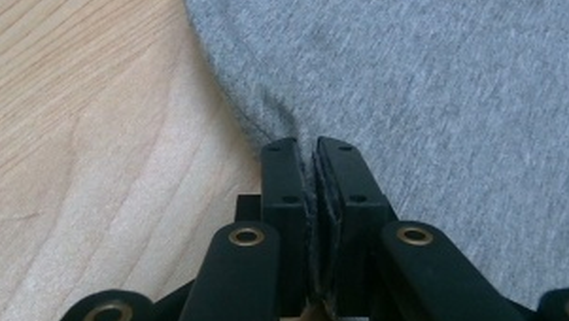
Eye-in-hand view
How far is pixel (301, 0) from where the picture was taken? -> 5.1 in
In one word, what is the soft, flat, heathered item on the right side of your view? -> Fabric
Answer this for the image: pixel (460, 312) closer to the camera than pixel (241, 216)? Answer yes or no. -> Yes
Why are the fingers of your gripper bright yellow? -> They aren't yellow; the gripper's fingers are black.
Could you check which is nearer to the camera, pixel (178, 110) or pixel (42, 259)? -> Pixel (42, 259)
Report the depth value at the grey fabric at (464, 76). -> 4.7 in
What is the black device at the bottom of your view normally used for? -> It is a gripper, used for grasping and holding objects.
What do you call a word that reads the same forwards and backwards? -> A word that reads the same in both directions is called a palindrome.
